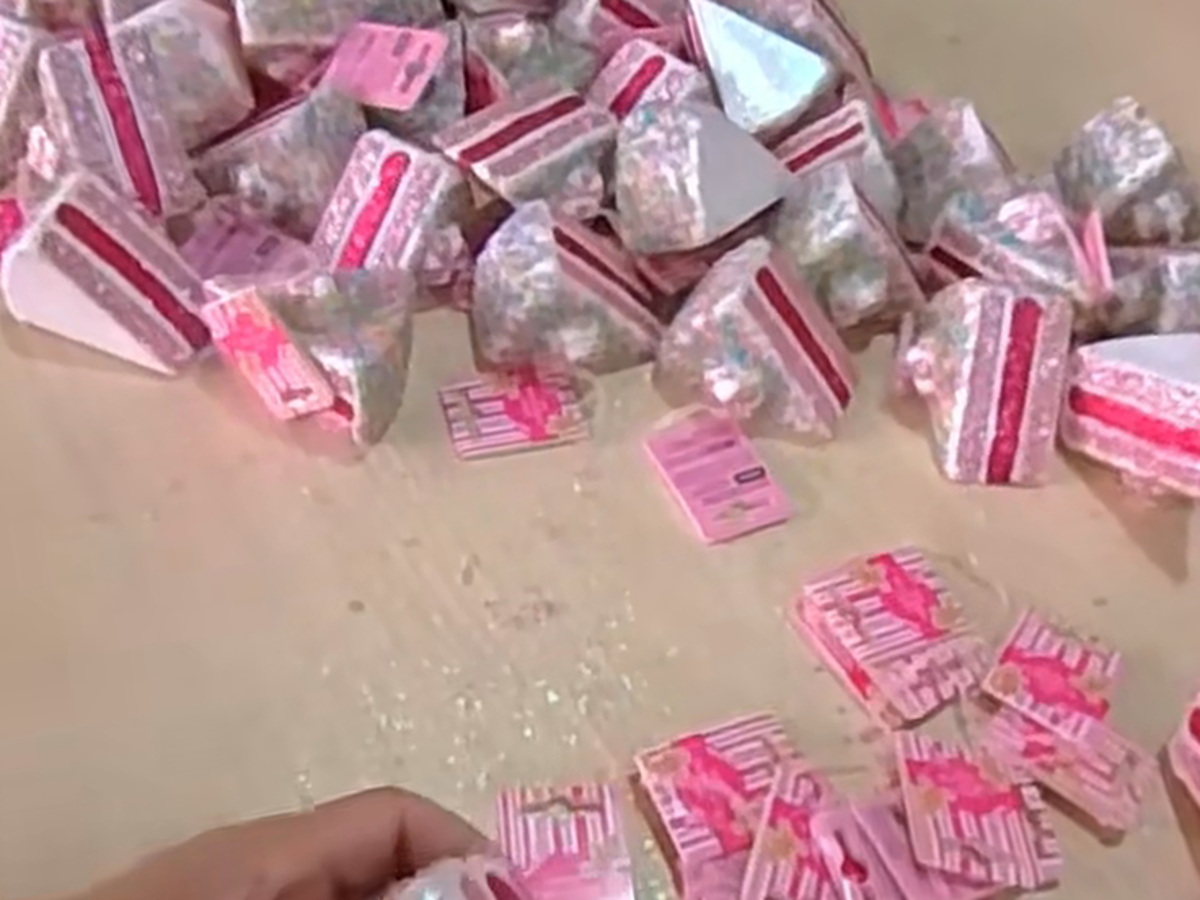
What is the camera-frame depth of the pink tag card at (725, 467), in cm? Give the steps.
Edge pixels: (673, 410), (753, 532)
True size across the view ≈ 6.7 cm
Size in the image = √((753 − 673)² + (532 − 410)²) = 146 px
Focal length ≈ 1300 px
Depth = focal length × true size ÷ size in the image = 1300 × 6.7 ÷ 146 = 59.7 cm
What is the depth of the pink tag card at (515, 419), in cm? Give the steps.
Edge pixels: (444, 421), (592, 395)
True size across the view ≈ 7.0 cm
Size in the image = √((592 − 444)² + (421 − 395)²) = 150 px
Depth = focal length × true size ÷ size in the image = 1300 × 7.0 ÷ 150 = 60.7 cm
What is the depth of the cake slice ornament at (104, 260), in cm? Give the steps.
Edge pixels: (27, 212), (207, 348)
True size across the view ≈ 10.3 cm
Size in the image = √((207 − 27)² + (348 − 212)²) = 226 px
Depth = focal length × true size ÷ size in the image = 1300 × 10.3 ÷ 226 = 59.2 cm
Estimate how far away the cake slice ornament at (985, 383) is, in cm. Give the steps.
Edge pixels: (983, 280), (983, 485)
True size across the view ≈ 9.7 cm
Size in the image = 485 − 280 = 205 px
Depth = focal length × true size ÷ size in the image = 1300 × 9.7 ÷ 205 = 61.5 cm
